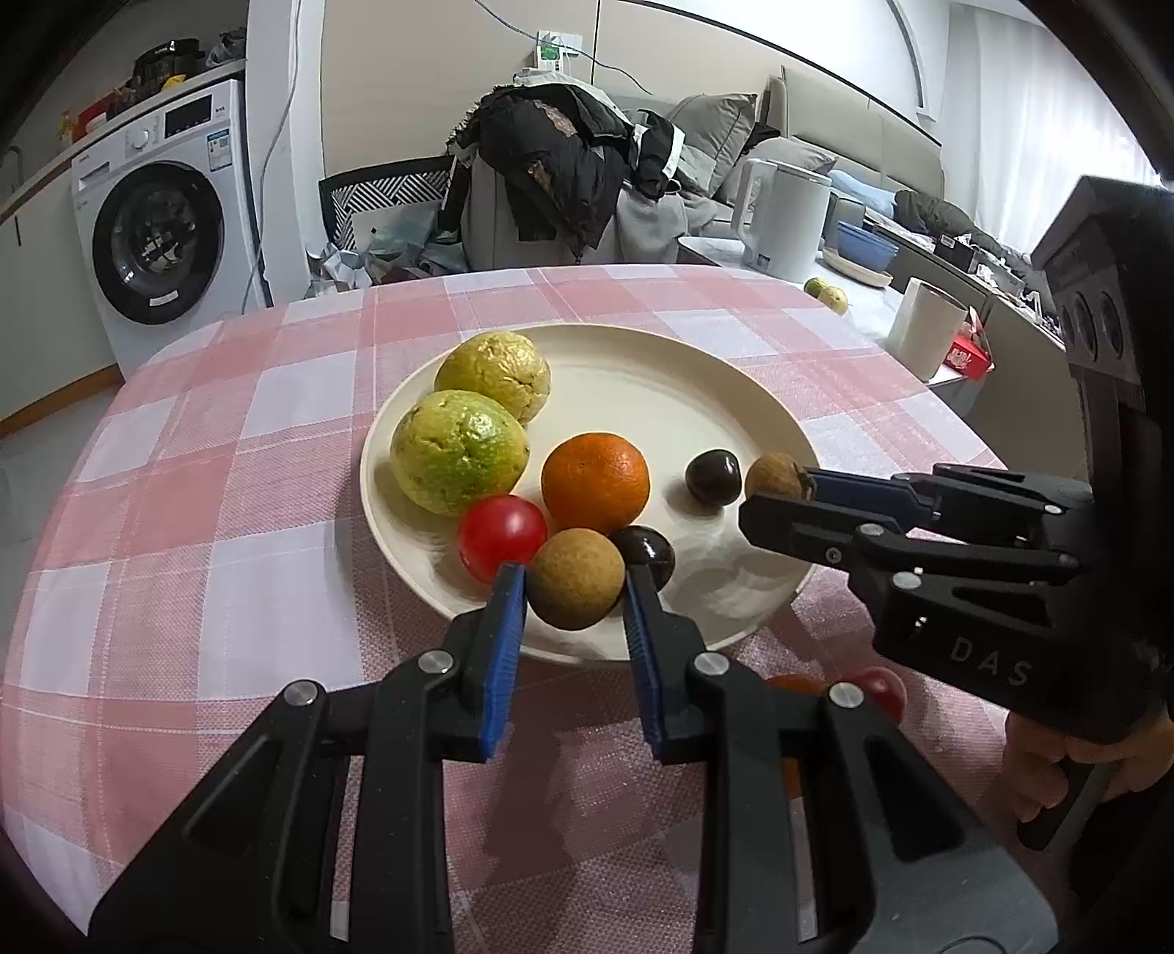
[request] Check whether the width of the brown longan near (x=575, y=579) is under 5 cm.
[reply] yes
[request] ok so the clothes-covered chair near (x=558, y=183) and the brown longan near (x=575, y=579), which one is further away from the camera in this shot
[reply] the clothes-covered chair
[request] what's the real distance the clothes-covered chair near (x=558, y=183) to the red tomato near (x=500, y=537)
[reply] 95.5 cm
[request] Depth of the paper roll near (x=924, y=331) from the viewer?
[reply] 48.0 cm
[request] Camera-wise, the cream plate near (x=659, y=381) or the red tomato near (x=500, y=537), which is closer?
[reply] the red tomato
